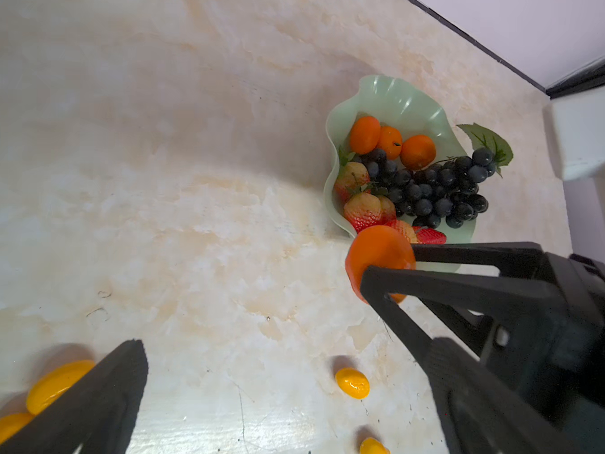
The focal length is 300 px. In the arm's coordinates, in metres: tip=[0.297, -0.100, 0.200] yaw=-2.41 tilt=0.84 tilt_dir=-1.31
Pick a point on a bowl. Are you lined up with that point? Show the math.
Bowl: at (394, 89)
Going straight down, the gripper lands at: (182, 305)
Offset right in the image ≈ 0.217 m
Offset up in the image ≈ 0.221 m
Image right, in the arm's axes = (cos(yaw), sin(yaw)) = (cos(-2.41), sin(-2.41)) = (-0.744, -0.668)
Image up, in the arm's axes = (-sin(yaw), cos(yaw)) = (0.668, -0.744)
Move = offset right × image right + offset up × image up = 0.217 × (-0.744, -0.668) + 0.221 × (0.668, -0.744) = (-0.014, -0.309) m
Goal = tip + move = (0.297, -0.100) + (-0.014, -0.309) = (0.283, -0.409) m
Length of the move = √((-0.014)² + (-0.309)²) = 0.309 m
Lined up (within 0.02 m)? 0.309 ≥ 0.02, so no
